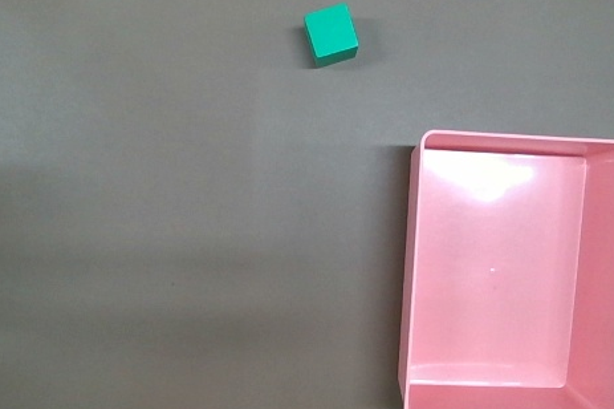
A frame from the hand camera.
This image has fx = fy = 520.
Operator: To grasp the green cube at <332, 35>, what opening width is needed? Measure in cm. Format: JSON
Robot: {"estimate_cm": 5.2}
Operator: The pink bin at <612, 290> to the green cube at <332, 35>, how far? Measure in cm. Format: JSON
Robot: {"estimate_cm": 42.7}
